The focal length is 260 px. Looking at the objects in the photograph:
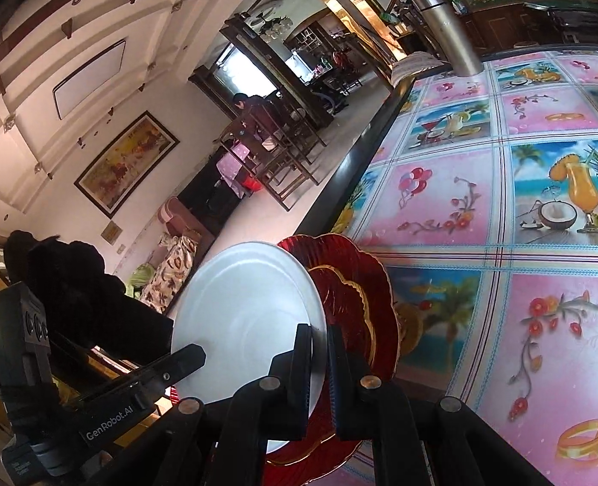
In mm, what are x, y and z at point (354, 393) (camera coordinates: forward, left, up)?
(72, -17, -47)

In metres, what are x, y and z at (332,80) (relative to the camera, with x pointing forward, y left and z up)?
(4.587, -0.626, 3.319)

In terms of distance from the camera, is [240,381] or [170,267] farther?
[170,267]

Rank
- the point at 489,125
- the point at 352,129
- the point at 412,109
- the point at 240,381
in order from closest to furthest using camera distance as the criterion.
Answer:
the point at 240,381, the point at 489,125, the point at 412,109, the point at 352,129

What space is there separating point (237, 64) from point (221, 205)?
2736 millimetres

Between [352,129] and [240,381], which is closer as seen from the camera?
[240,381]

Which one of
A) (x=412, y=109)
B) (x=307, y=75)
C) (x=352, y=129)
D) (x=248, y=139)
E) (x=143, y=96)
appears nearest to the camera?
(x=412, y=109)

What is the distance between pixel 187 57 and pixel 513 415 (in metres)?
5.350

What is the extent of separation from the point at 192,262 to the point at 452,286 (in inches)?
140.66

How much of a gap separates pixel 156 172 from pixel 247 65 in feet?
7.992

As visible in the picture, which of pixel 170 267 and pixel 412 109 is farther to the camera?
pixel 170 267

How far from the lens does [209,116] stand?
4454 millimetres

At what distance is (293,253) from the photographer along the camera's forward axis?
223 mm

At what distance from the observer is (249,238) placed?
2.682m

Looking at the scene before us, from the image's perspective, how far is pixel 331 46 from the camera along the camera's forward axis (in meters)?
4.640

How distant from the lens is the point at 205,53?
356.1 centimetres

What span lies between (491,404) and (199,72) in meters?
5.643

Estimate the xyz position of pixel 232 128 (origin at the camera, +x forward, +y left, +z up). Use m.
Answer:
(2.028, 0.569, 0.971)

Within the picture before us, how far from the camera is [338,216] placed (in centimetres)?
30.3

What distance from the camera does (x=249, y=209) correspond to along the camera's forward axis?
11.270 ft

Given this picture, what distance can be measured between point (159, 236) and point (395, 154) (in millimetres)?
4212

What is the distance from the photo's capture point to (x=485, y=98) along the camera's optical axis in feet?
0.855

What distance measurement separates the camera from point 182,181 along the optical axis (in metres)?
4.101
